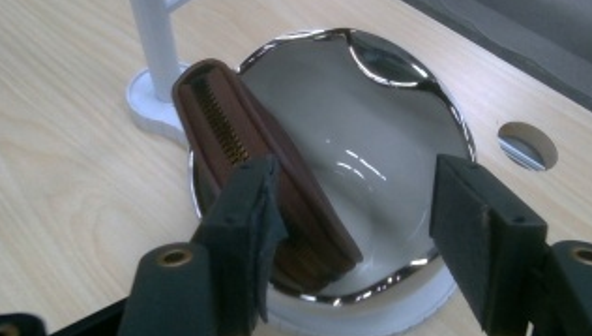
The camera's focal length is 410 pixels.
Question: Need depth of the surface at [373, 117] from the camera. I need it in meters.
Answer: In camera coordinates, the surface at [373, 117] has a depth of 0.201 m.

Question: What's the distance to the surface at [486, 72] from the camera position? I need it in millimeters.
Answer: In camera coordinates, the surface at [486, 72] has a depth of 364 mm.

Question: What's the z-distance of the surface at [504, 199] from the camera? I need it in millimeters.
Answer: Relative to the camera, the surface at [504, 199] sits at a depth of 76 mm.

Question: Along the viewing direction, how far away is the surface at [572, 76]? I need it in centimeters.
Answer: The surface at [572, 76] lies at roughly 141.8 cm from the camera.

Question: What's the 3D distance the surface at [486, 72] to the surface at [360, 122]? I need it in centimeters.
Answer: The surface at [360, 122] lies at a distance from the surface at [486, 72] of about 22.1 cm.

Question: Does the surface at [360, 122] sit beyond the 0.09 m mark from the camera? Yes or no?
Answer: Yes.

